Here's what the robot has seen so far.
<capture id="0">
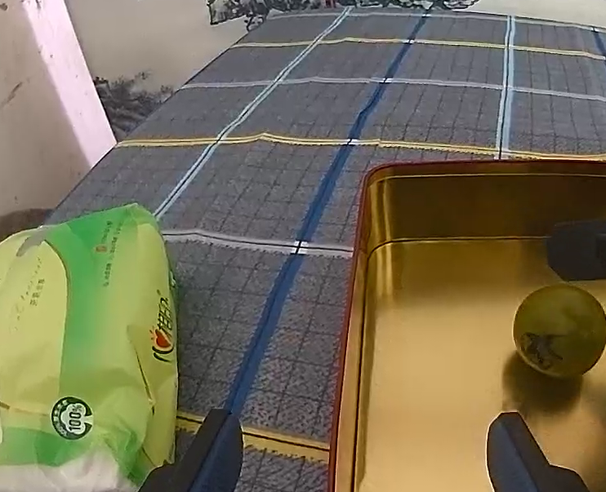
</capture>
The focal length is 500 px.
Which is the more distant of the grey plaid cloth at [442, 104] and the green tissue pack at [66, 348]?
the grey plaid cloth

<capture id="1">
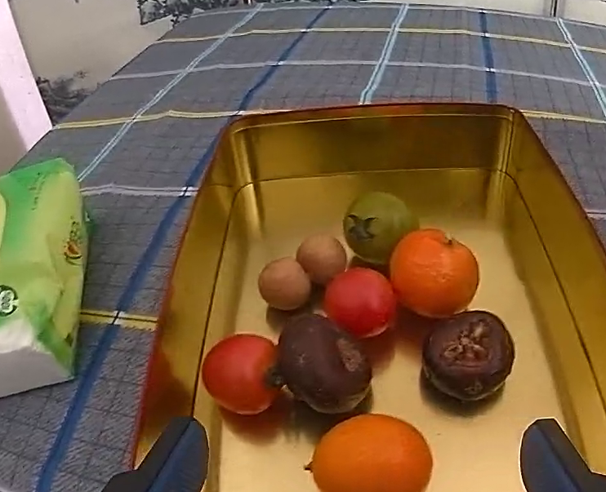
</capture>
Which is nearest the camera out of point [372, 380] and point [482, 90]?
point [372, 380]

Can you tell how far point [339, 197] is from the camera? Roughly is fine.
30 cm

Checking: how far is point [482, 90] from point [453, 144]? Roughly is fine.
14 cm

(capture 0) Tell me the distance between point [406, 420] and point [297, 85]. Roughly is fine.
33 cm

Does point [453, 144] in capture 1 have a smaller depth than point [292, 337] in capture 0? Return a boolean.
false

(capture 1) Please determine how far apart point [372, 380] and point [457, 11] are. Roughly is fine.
56 cm

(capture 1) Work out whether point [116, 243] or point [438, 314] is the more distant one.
point [116, 243]

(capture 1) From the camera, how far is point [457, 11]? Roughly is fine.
59 cm

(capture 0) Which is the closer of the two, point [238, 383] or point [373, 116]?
point [238, 383]

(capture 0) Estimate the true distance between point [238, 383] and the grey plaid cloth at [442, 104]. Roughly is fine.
27 cm

